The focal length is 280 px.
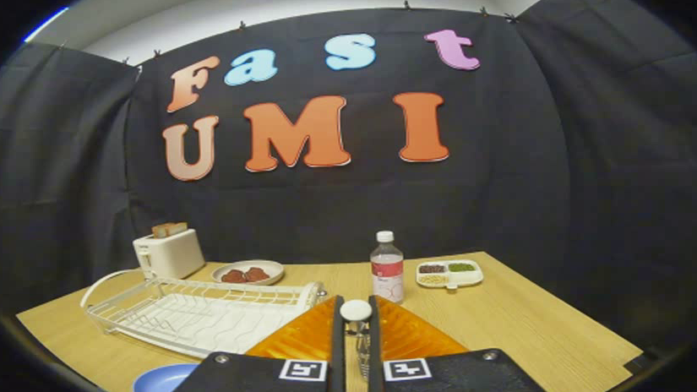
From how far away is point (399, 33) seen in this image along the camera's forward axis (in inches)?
31.15

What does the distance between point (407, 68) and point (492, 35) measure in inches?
15.30

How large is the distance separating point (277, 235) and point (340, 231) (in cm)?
20.6

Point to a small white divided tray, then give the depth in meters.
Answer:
[449, 273], 0.610 meters

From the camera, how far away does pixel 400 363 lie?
0.218ft

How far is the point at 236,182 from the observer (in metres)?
0.856

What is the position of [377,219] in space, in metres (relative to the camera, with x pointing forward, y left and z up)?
(0.835, -0.087, -0.081)

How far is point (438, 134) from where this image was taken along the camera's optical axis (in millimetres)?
810

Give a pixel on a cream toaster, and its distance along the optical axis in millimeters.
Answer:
[169, 252], 610 millimeters

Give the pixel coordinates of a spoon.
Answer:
[356,328]

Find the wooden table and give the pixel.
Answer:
[526, 328]

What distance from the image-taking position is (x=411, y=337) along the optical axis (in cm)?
9.1

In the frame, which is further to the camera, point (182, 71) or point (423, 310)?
point (182, 71)

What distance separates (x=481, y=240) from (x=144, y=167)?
1.279m

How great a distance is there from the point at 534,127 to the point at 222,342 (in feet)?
3.495

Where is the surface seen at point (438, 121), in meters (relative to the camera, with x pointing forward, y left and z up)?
(0.806, -0.282, 0.270)

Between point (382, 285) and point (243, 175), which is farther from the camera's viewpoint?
point (243, 175)

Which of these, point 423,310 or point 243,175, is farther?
point 243,175

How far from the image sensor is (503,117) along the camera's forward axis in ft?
2.563

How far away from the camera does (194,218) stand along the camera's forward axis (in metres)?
0.875

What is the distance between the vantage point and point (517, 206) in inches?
31.04

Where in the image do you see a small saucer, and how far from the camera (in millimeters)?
(248, 273), 701 millimeters

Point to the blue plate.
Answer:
(163, 384)
